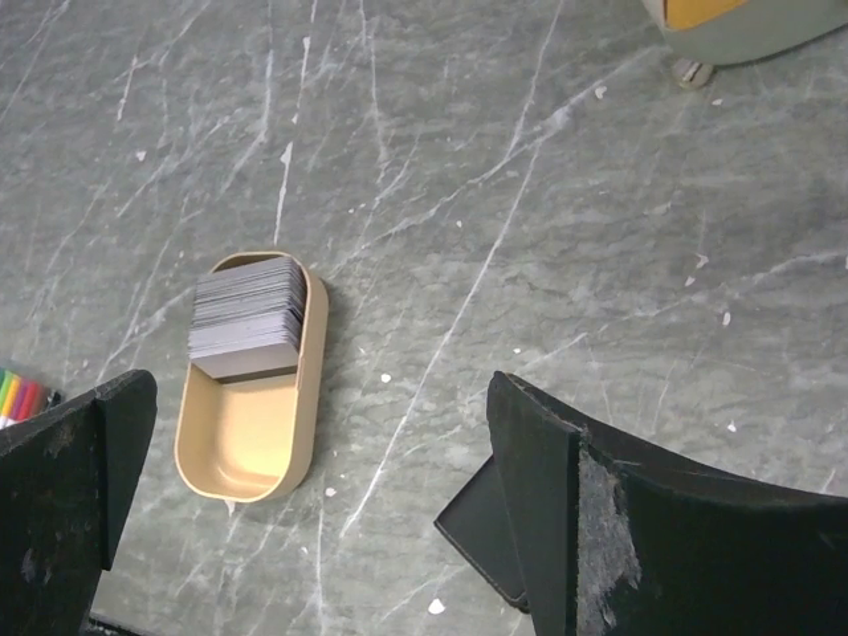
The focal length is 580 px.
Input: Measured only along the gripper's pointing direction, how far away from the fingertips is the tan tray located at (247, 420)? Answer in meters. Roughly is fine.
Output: ~0.16 meters.
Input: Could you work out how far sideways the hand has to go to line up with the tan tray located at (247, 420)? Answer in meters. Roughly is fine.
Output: 0.07 meters left.
